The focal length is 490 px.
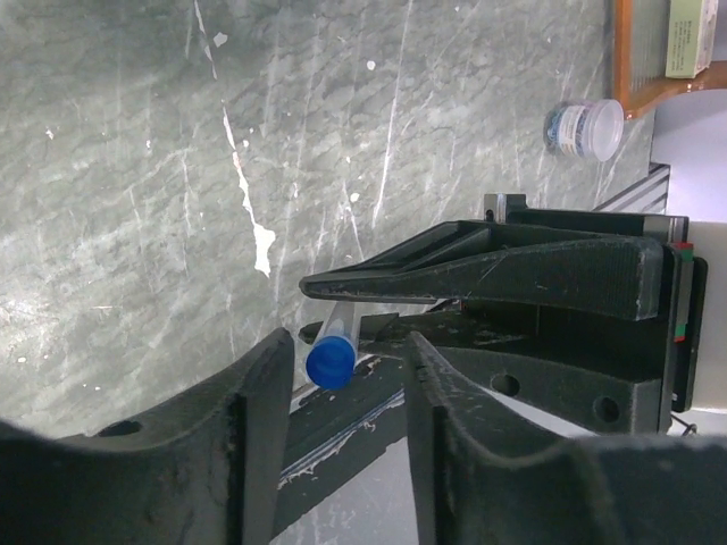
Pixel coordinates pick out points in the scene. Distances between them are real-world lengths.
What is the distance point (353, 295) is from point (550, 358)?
7.0cm

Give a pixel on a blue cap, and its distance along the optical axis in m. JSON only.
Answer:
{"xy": [331, 361], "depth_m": 0.129}

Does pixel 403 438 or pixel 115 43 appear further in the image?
pixel 403 438

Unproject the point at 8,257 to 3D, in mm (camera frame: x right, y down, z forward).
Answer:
(-179, -8, 247)

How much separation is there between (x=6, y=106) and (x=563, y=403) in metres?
0.272

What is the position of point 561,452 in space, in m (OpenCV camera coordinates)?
(0.015, 0.013, 0.036)

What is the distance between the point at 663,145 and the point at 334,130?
1.990ft

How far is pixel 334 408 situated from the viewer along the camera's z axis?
42.1 centimetres

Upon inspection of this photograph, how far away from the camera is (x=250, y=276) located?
13.29 inches

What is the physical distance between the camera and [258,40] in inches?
11.62

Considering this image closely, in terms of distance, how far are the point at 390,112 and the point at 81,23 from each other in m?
0.207

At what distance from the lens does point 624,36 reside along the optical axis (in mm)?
513

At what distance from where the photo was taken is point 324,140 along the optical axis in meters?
0.344

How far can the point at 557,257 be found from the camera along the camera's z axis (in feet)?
0.492

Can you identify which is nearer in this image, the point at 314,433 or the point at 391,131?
the point at 391,131

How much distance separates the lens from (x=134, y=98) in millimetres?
263

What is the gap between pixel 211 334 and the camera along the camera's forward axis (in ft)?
1.088

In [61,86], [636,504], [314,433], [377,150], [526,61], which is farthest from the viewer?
[526,61]
